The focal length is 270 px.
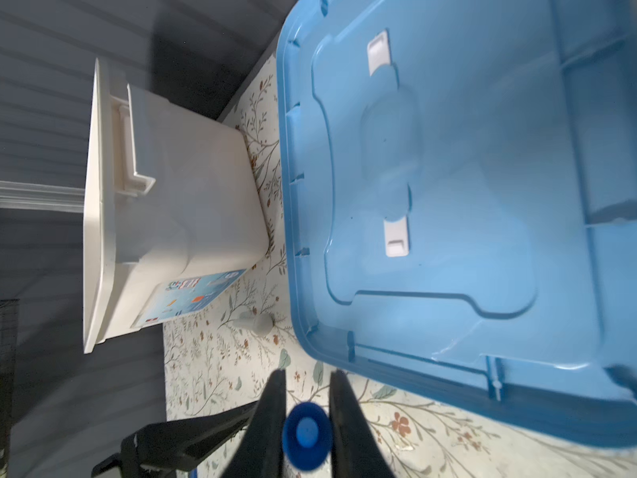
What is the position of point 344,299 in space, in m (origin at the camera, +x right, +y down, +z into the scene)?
(0.023, 0.050, 0.243)

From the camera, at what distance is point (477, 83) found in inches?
6.46

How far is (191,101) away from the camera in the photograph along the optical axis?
45.3 cm

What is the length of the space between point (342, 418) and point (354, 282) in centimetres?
16.6

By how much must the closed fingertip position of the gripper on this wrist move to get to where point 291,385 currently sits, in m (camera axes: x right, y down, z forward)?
(-0.027, 0.107, 0.212)

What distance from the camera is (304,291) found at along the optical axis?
282 millimetres

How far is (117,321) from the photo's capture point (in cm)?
32.4

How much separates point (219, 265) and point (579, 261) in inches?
11.32

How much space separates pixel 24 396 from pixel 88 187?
0.486 meters

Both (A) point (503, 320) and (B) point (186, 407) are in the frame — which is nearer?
(A) point (503, 320)

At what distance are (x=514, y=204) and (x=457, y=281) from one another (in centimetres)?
5.2

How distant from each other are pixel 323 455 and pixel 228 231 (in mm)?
253

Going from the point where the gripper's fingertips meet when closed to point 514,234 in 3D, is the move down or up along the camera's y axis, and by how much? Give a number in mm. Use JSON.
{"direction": "up", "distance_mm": 51}

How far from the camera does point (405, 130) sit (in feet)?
0.651

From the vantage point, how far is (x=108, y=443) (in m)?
0.626

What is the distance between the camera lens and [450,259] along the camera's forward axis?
0.177 metres

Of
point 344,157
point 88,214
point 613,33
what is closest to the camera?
point 613,33

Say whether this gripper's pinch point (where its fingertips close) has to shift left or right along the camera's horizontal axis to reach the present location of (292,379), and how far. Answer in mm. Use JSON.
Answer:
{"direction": "left", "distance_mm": 26}

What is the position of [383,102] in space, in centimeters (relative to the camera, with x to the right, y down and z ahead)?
(5.1, -10.1, 21.2)

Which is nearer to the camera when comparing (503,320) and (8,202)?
(503,320)

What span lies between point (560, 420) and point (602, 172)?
113 millimetres

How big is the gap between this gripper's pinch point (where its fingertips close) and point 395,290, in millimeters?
128

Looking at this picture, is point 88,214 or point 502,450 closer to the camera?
point 502,450

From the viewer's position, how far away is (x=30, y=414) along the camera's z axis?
55.3 cm

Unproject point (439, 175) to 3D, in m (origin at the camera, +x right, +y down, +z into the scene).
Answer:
(0.080, -0.040, 0.181)

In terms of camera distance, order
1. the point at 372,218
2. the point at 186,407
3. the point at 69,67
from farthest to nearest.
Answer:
1. the point at 186,407
2. the point at 69,67
3. the point at 372,218

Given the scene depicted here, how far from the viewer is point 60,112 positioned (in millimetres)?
423
